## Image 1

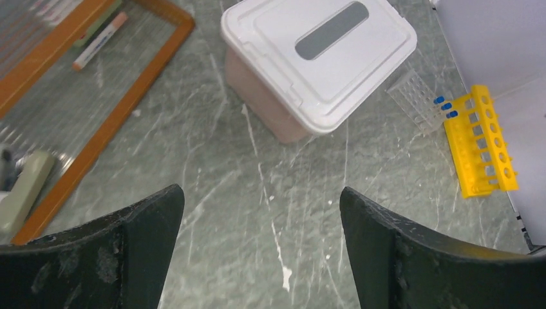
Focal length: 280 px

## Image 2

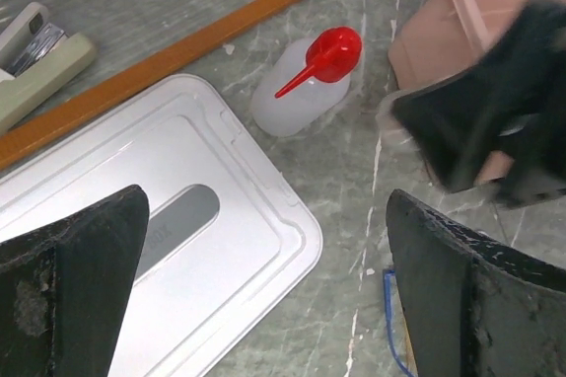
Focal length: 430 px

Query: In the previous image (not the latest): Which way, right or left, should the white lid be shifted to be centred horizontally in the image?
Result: Left.
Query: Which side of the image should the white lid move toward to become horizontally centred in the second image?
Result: Right.
